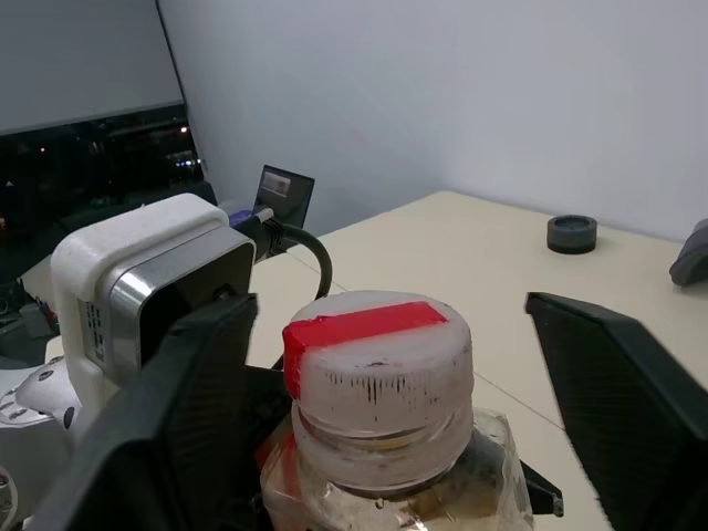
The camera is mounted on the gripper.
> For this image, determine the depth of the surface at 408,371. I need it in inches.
approximately 3.0 in
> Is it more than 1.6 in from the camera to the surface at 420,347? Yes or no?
yes
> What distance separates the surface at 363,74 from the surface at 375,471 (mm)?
approximately 884 mm
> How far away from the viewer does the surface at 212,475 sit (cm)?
approximately 7.2 cm
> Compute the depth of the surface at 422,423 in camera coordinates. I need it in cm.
approximately 7.9 cm
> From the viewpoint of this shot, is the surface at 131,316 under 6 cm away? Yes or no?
no
